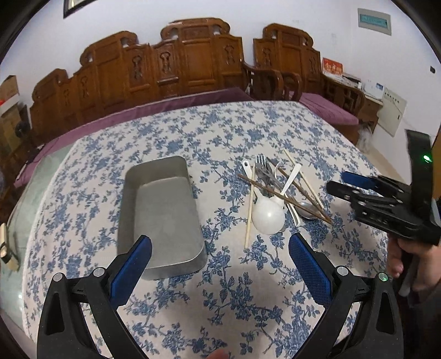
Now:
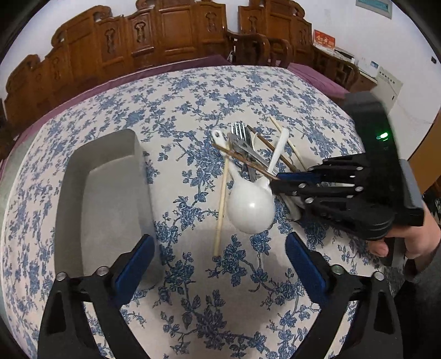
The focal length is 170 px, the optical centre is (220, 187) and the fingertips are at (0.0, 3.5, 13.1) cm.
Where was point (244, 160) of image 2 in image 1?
[265, 183]
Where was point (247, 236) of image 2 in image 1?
[267, 236]
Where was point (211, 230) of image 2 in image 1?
[242, 231]
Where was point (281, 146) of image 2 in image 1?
[294, 175]
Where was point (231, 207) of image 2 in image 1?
[255, 216]
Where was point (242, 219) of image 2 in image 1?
[262, 224]
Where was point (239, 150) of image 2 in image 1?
[262, 176]
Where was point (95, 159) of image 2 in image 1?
[146, 177]
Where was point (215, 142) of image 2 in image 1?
[244, 170]
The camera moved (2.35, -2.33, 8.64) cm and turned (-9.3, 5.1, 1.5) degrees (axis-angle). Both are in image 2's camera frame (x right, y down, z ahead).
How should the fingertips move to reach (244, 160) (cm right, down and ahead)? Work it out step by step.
Same point in image 1: (265, 183)
Lens distortion: small
Without the rotation = (265, 183) rotated by (9.3, -5.1, -1.5) degrees = (249, 154)
Parallax in y = 154 − 160 = -6 px, too small to triangulate
Estimated depth ≈ 22.2 cm
Right of the camera ≈ 3.1 cm
Down from the camera ≈ -3.7 cm
Offset = (right, down, depth) − fingertips = (3.1, -3.7, 22.2) − (0.0, 3.5, 13.1) = (3.1, -7.2, 9.1) cm
Between the fingers? no
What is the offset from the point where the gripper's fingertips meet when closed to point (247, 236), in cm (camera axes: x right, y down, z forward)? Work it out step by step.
Same point in image 1: (267, 236)
Lens distortion: small
Without the rotation = (267, 236) rotated by (9.3, -5.1, -1.5) degrees = (251, 206)
Parallax in y = 206 − 236 = -30 px
Pixels from centre = 206 − 187 = 19 px
Depth = (focal length × move down − pixels from centre × move ahead) / parallax = (170 × (-2.33) − 19 × 8.64) / (-30) = (-396.1 − 164.16) / (-30) = -560.26 / (-30) = 18.7 cm
Right of the camera ≈ 3.1 cm
Down from the camera ≈ 5.6 cm
Offset = (right, down, depth) − fingertips = (3.1, 5.6, 18.7) − (0.0, 3.5, 13.1) = (3.1, 2.1, 5.6) cm
Between the fingers? no
